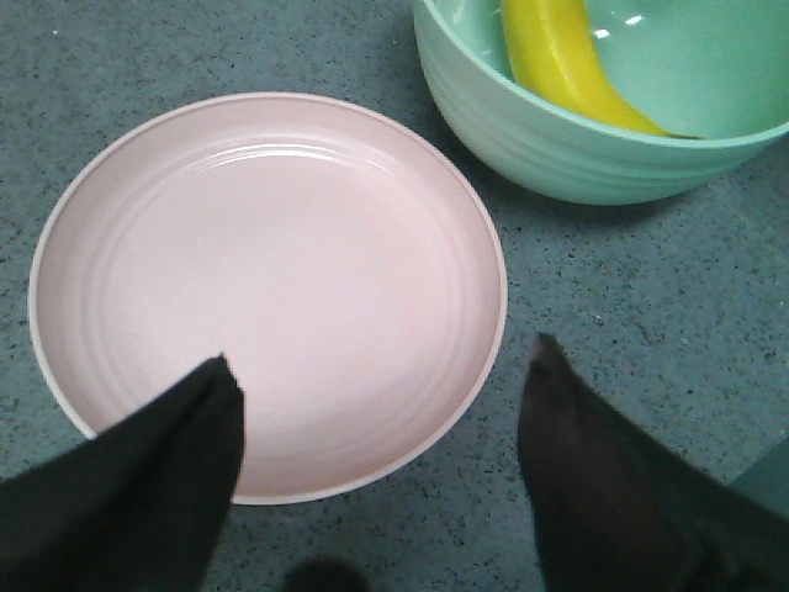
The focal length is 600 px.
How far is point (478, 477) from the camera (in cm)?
25.1
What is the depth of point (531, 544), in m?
0.239
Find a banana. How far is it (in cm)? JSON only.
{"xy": [551, 52], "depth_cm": 30.9}
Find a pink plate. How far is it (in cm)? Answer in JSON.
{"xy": [280, 231], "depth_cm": 29.3}
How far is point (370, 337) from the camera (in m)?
0.271
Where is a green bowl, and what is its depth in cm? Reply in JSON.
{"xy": [703, 64], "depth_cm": 33.1}
